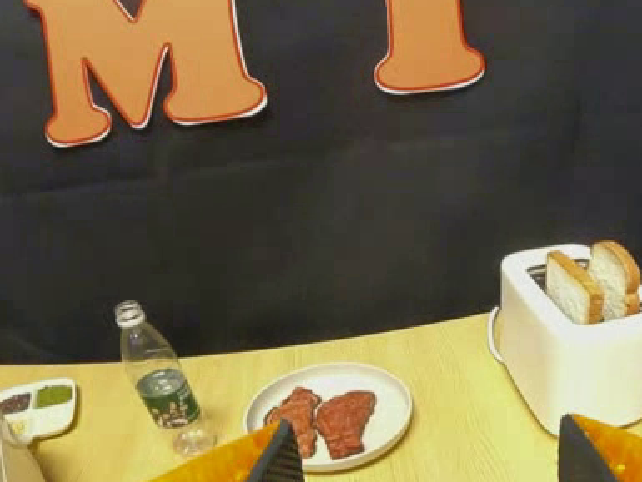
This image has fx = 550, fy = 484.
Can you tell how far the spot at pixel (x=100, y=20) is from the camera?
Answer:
About 67.1 cm
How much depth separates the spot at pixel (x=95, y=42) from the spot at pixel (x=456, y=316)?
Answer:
About 16.6 cm
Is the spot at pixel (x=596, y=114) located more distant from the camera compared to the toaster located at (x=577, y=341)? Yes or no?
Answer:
Yes
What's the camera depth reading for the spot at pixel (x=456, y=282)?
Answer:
About 82.6 cm
